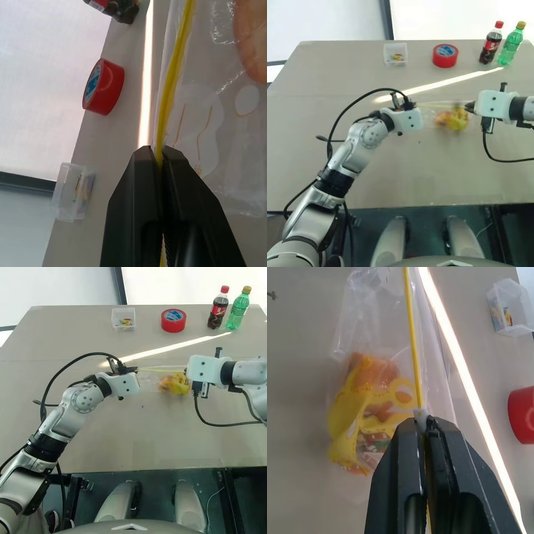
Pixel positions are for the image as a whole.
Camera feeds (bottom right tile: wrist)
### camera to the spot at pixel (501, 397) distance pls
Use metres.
Around 0.41 metres.

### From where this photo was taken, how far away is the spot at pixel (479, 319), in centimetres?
Around 42 centimetres.

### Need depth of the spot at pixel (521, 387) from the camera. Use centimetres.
Around 48 centimetres.

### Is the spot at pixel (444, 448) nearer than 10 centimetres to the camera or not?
Yes.

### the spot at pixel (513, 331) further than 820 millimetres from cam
No.

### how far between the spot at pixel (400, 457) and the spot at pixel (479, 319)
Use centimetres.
Around 42 centimetres.

